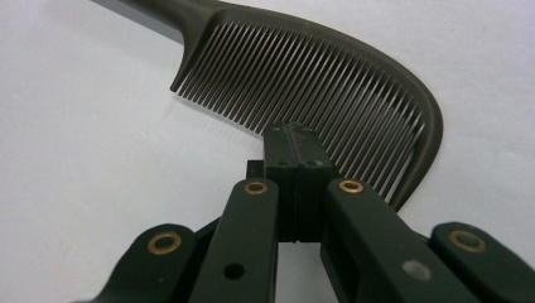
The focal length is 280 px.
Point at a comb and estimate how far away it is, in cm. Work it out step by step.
Position in the image: (274, 70)
Edge pixels: (251, 129), (308, 21)
Span in the image = sqrt((308 - 251)^2 + (129 - 21)^2) = 122 px
Physical span ≈ 5.1 cm
Depth = focal length * physical span / span in the image = 280 * 5.1 / 122 = 11.7 cm
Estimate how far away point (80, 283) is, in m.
0.118
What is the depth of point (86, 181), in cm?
12.9
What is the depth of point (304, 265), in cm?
9.8
